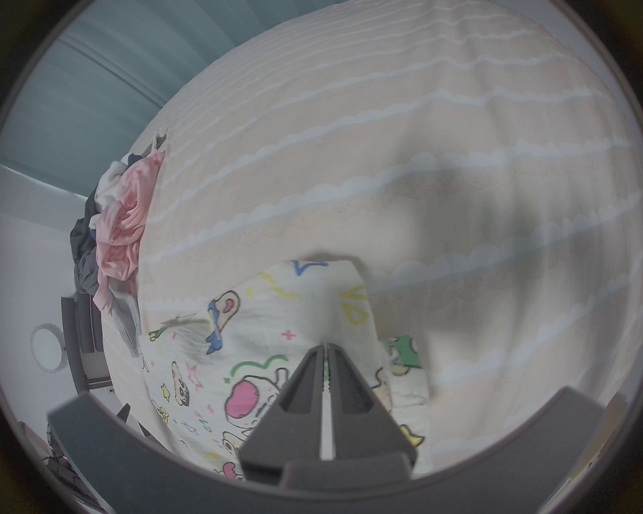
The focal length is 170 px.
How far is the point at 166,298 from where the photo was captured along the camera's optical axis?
0.626 feet

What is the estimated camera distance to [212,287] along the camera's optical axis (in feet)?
0.530

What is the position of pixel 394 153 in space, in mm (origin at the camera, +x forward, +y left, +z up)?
(123, -60, 85)

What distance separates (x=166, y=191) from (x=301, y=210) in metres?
0.299

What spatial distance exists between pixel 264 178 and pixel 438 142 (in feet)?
0.536

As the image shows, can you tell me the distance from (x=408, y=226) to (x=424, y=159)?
6.0 cm

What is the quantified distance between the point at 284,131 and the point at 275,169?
2.09 inches

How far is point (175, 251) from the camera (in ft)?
0.644

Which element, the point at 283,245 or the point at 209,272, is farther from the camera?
the point at 209,272

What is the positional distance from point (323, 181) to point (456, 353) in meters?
0.167

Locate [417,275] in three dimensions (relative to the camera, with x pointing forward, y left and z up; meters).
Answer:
(0.108, -0.065, -0.012)

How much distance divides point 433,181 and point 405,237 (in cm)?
5.0

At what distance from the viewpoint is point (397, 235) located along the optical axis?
115mm

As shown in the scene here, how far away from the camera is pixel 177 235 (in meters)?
0.201

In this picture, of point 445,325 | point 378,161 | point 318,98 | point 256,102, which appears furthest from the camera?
point 256,102

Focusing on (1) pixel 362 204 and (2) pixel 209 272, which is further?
(2) pixel 209 272

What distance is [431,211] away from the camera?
109 mm

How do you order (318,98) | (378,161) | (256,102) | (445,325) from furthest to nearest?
(256,102), (318,98), (378,161), (445,325)

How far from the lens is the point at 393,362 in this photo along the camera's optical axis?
0.082 metres

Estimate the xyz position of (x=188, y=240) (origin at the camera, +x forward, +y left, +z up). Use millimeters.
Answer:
(189, 171, 21)

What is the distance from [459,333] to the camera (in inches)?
3.65

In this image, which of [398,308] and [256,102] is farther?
[256,102]

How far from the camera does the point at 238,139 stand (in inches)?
7.50
